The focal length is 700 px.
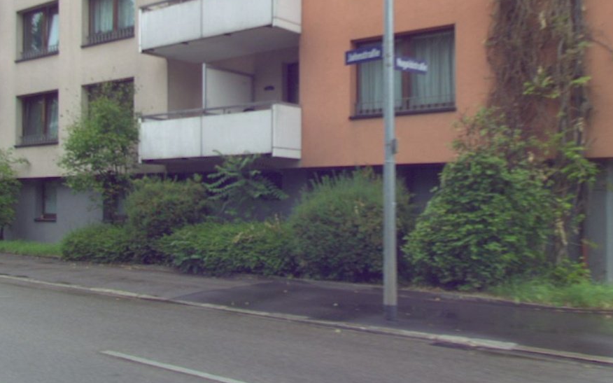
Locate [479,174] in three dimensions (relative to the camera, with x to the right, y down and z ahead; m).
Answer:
(2.73, -0.26, 11.24)

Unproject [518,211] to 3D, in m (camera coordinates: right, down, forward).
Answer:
(3.33, 0.30, 11.23)

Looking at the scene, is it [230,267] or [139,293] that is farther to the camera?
[230,267]

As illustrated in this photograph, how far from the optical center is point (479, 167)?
11279 mm

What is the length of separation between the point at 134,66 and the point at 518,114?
1086 cm

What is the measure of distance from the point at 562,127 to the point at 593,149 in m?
0.64

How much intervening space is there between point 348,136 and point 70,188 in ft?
34.1

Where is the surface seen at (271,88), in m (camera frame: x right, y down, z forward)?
(-0.89, -2.52, 17.61)

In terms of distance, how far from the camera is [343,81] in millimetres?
15158

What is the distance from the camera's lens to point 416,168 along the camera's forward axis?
14.9 meters

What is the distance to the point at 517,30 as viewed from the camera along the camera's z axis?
12.7 meters

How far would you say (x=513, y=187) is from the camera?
1125cm

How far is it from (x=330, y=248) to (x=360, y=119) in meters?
3.30

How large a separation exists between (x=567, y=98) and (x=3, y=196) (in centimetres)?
1721

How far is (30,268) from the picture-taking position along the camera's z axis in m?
16.6

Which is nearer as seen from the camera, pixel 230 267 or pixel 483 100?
pixel 483 100

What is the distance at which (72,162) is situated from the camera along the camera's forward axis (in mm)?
17818

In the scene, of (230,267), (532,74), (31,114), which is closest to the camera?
(532,74)

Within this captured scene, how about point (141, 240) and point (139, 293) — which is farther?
point (141, 240)

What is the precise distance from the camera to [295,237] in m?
13.6

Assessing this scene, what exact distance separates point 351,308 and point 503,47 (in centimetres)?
537

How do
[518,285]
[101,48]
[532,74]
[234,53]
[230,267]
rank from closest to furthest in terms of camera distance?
1. [518,285]
2. [532,74]
3. [230,267]
4. [234,53]
5. [101,48]

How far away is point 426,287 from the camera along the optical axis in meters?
12.3
